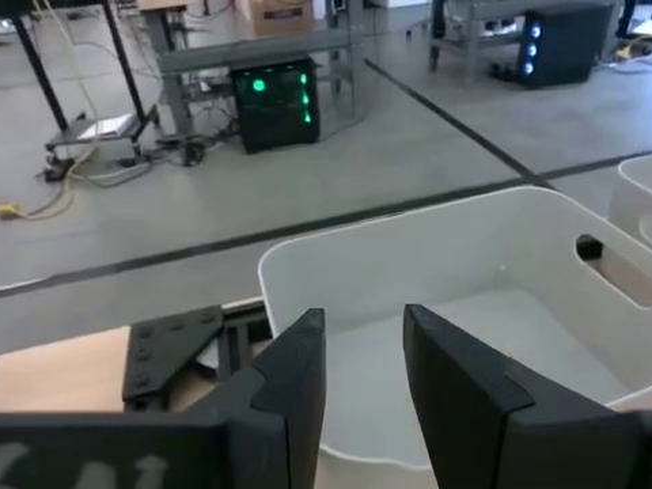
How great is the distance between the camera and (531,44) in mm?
3089

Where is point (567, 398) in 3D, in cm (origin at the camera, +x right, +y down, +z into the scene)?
(3.4, 2.2, 6.2)

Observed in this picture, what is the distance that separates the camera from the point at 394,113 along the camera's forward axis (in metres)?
2.995

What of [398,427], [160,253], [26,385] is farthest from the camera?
[160,253]

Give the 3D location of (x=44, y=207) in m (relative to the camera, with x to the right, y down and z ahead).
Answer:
(-1.450, -0.192, 2.235)

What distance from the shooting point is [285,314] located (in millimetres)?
264

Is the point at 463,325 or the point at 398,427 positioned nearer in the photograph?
the point at 398,427

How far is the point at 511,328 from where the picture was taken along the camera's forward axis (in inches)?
11.63

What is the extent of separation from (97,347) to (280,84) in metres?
2.372

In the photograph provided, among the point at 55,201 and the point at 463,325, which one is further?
the point at 55,201

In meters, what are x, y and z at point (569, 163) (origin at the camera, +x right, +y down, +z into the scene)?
(1.245, -0.412, 2.248)

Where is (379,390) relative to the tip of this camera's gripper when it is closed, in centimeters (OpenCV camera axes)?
(2.3, 6.7, 15.3)

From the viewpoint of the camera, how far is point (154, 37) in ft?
8.017

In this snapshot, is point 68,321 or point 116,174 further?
point 116,174

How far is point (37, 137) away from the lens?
304.5 cm

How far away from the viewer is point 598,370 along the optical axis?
0.265m

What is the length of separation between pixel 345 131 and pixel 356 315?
2612 mm

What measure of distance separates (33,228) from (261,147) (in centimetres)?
125.8

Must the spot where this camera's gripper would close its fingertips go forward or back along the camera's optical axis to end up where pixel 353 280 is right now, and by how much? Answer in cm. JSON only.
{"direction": "forward", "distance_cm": 17.1}

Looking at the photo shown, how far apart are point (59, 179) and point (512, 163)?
250.1 cm

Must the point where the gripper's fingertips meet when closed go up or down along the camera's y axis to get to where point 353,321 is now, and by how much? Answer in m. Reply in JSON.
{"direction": "down", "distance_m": 0.032}

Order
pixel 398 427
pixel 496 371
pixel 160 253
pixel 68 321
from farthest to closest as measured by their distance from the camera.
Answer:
pixel 160 253 > pixel 68 321 > pixel 398 427 > pixel 496 371

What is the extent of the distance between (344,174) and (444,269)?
6.780 ft

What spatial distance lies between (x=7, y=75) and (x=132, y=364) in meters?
5.283

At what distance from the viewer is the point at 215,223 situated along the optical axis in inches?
79.54

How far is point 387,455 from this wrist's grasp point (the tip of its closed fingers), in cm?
15.2

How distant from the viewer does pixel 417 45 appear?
4.362 m
